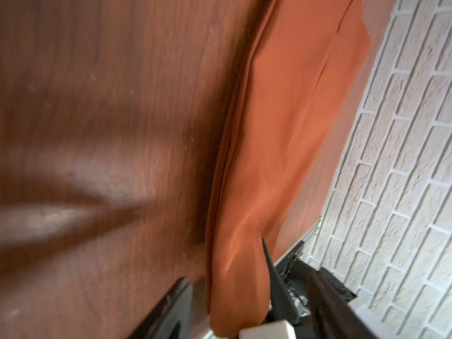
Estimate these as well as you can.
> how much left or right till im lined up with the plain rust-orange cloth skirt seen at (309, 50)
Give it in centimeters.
right: 5.2 centimeters
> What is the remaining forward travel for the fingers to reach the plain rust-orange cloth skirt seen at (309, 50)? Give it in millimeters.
about 136 millimeters
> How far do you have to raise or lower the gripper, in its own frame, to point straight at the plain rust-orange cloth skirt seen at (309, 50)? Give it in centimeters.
up: 10.4 centimeters
